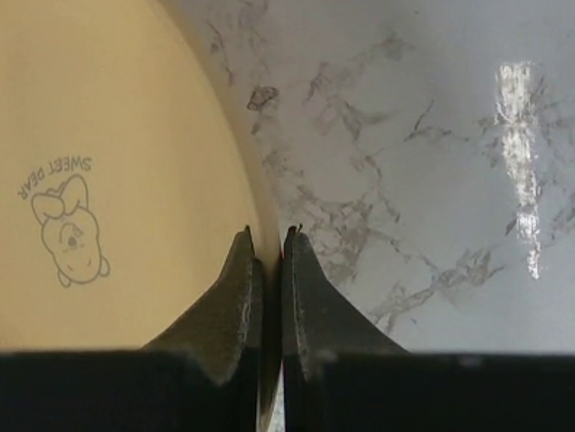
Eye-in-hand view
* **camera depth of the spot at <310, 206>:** 21 cm
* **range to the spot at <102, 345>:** 21 cm
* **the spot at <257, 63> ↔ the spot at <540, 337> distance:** 14 cm
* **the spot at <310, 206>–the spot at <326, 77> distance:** 5 cm
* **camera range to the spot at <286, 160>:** 21 cm
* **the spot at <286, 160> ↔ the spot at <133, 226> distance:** 6 cm
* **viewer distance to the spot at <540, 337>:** 21 cm
